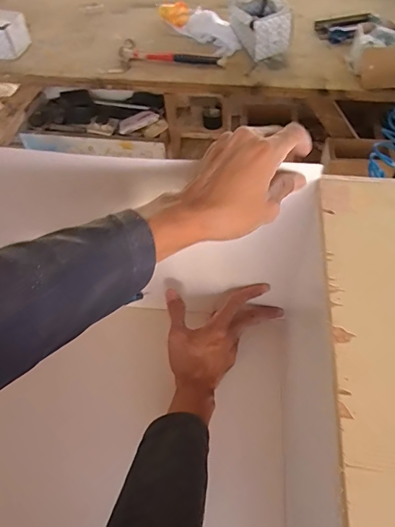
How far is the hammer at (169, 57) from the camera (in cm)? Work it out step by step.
Edge pixels: (121, 60), (220, 58)
Physical size across the view ≈ 29.6 cm
Size in pixels = √((220 - 121)² + (60 - 58)²) = 99 px
Focal length ≈ 410 px
Distance from the camera = focal length · physical size / size in pixels = 410 · 29.6 / 99 = 122.6 cm
